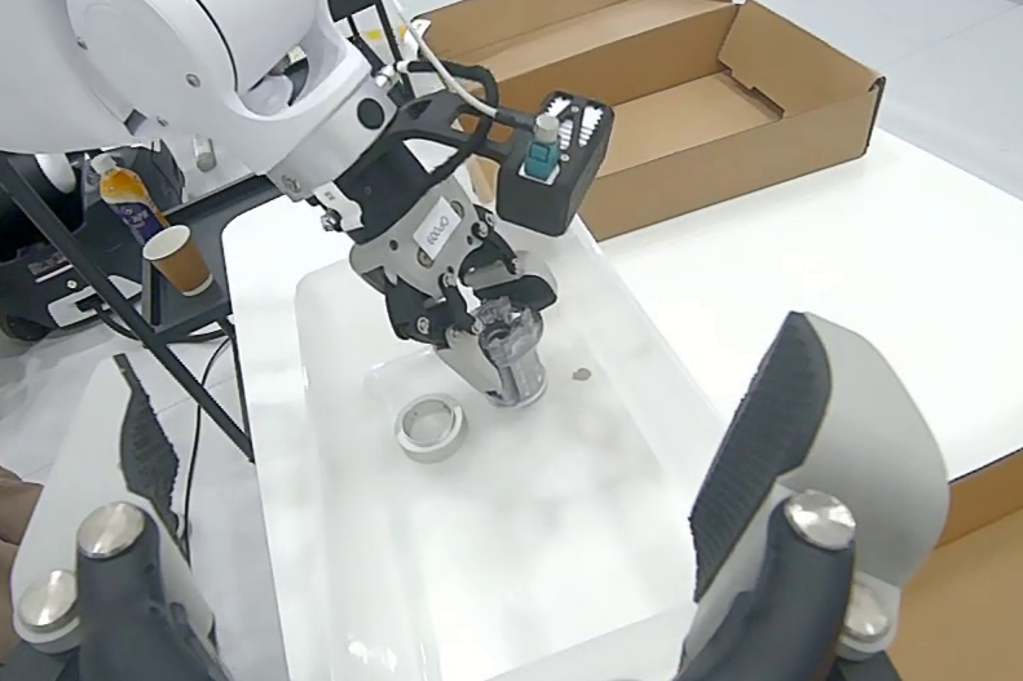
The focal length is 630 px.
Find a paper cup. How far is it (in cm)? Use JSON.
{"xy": [173, 251], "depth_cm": 107.2}
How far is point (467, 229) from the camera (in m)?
0.358
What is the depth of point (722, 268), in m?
0.460
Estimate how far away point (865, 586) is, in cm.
7.7
